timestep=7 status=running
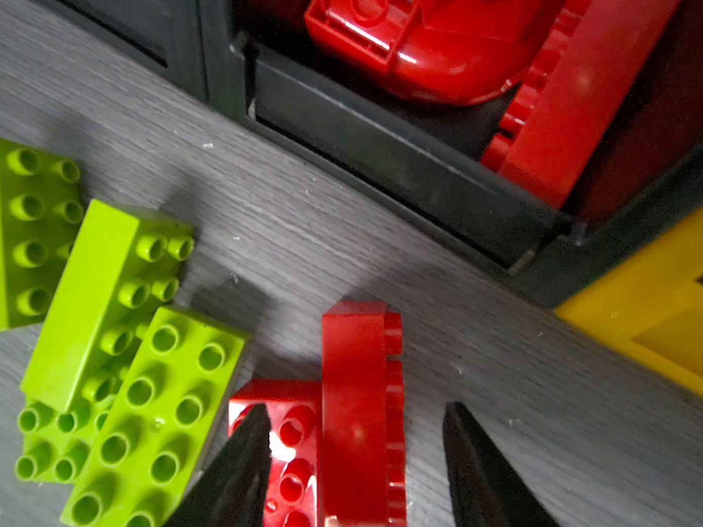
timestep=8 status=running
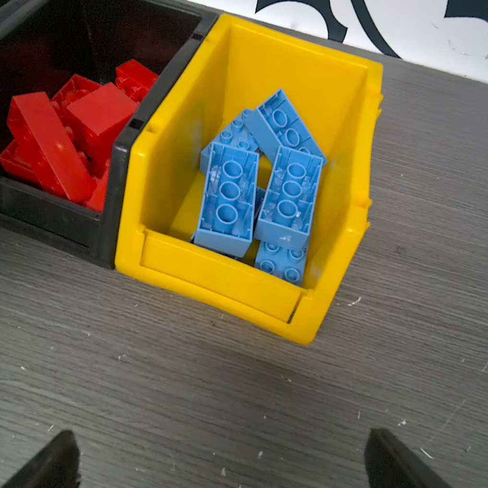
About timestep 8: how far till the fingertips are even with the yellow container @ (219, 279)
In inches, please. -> 3.7 inches forward.
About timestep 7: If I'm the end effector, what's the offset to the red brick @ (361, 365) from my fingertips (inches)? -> The red brick @ (361, 365) is 0.1 inches right, 0.3 inches up and 0.4 inches forward.
